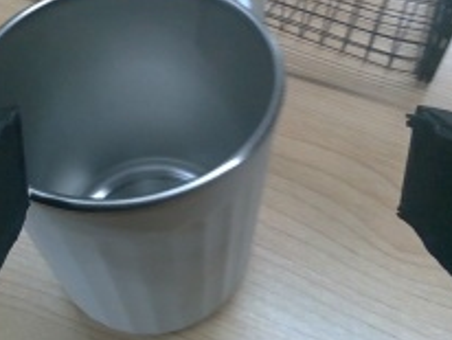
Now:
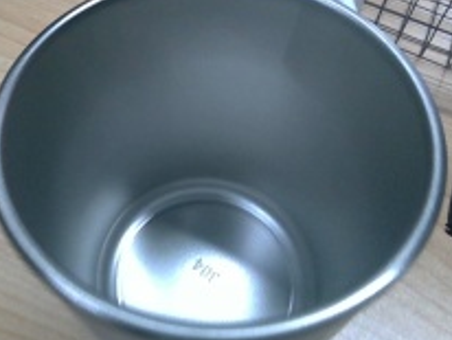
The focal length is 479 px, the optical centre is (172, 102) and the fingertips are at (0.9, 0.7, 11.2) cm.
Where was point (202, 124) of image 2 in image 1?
[139, 102]
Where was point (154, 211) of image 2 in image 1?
[112, 186]
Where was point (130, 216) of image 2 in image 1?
[92, 188]
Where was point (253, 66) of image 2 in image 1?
[173, 51]
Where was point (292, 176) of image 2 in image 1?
[217, 146]
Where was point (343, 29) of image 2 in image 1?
[230, 15]
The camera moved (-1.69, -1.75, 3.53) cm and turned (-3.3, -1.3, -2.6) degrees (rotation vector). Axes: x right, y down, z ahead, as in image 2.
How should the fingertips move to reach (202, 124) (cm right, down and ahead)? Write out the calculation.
In image 1: (139, 102)
Lens distortion: small
Without the rotation = (139, 102) rotated by (3.3, 1.3, 2.6) degrees = (151, 73)
Disparity in x = 151 - 202 = -51 px
Pixels from centre = 151 - 172 = -21 px
Depth = (focal length · move right - pixels from centre · move ahead) / disparity = (479 · (-1.69) - (-21) · 3.53) / (-51) = (-809.51 - (-74.13)) / (-51) = -735.38 / (-51) = 14.4 cm
Right of the camera = (x - centre x) · depth / focal length = (202 - 172) · 14.4 / 479 = 0.9 cm
Down from the camera = (y - centre y) · depth / focal length = (124 - 102) · 14.4 / 479 = 0.7 cm
Offset = (right, down, depth) - fingertips = (0.9, 0.7, 14.4) - (0.9, 0.7, 11.2) = (0.0, 0.0, 3.2) cm
If I closed now, would that point be between the fingertips? no
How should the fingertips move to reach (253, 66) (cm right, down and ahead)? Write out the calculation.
In image 1: (173, 51)
Lens distortion: small
Without the rotation = (173, 51) rotated by (3.3, 1.3, 2.6) degrees = (187, 23)
Disparity in x = 187 - 253 = -66 px
Pixels from centre = 187 - 172 = 15 px
Depth = (focal length · move right - pixels from centre · move ahead) / disparity = (479 · (-1.69) - 15 · 3.53) / (-66) = (-809.51 - 52.95) / (-66) = -862.46 / (-66) = 13.1 cm
Right of the camera = (x - centre x) · depth / focal length = (253 - 172) · 13.1 / 479 = 2.2 cm
Down from the camera = (y - centre y) · depth / focal length = (66 - 102) · 13.1 / 479 = -1.0 cm
Offset = (right, down, depth) - fingertips = (2.2, -1.0, 13.1) - (0.9, 0.7, 11.2) = (1.3, -1.7, 1.9) cm
If I closed now, would that point be between the fingertips? no
